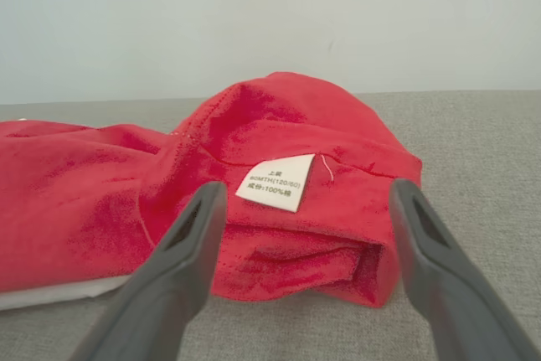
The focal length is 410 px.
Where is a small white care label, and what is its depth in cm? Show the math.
Location: (276, 182)
Opposite edges: (252, 169), (305, 185)
Size in pixels = √((305 − 252)² + (185 − 169)²) = 55 px
Real size ≈ 2.5 cm
Distance = focal length × real size / size in pixels = 410 × 2.5 / 55 = 18.6 cm
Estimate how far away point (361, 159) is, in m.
0.19
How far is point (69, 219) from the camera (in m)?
0.19
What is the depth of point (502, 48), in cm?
51.6
